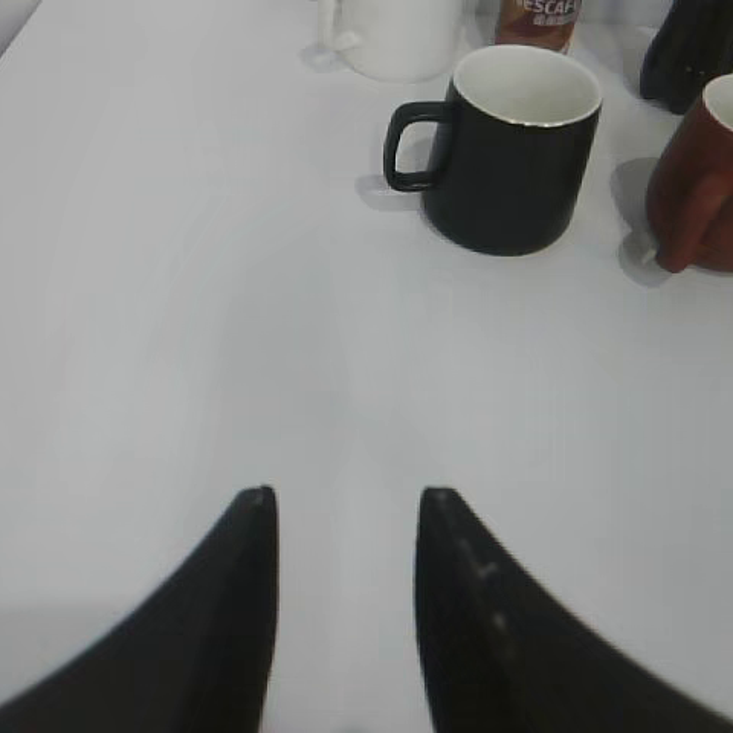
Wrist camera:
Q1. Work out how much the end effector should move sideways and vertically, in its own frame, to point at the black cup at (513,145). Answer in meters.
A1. 0.087 meters to the right / 0.029 meters up

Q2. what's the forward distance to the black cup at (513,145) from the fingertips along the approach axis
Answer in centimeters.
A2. 28.1 centimeters

